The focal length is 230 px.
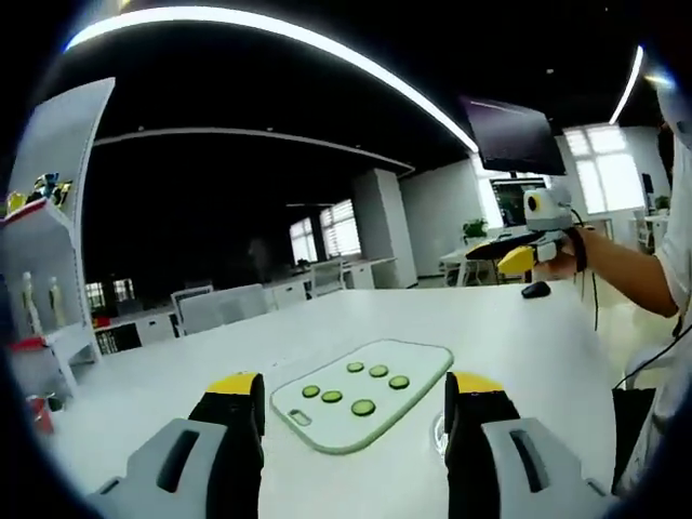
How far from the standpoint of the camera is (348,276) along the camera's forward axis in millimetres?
3204

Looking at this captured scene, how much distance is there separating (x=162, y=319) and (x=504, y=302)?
8.056 ft

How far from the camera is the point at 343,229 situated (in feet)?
17.74

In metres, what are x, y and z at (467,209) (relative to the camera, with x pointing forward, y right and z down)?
(4.278, 2.412, -1.136)

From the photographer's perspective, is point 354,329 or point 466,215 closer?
point 354,329

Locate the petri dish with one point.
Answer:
(439,430)

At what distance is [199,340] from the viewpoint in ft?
2.25

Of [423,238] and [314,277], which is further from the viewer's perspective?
[423,238]

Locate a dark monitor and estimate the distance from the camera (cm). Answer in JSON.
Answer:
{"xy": [510, 135], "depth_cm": 66.7}

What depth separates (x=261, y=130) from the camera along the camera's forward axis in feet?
7.56

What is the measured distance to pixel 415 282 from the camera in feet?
15.44

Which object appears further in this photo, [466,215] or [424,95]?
[466,215]

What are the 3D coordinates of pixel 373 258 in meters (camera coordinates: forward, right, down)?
(4.528, 0.415, -0.088)

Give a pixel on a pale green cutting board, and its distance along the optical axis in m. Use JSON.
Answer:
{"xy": [362, 395], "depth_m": 0.290}

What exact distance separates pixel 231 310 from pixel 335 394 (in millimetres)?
854

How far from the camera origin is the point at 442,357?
0.35 metres

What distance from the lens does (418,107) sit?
7.083 ft

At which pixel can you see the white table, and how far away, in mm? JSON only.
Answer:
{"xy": [508, 324], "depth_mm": 394}

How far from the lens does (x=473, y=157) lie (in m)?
3.97

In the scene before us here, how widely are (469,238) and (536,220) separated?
2697 mm

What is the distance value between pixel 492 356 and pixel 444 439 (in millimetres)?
193
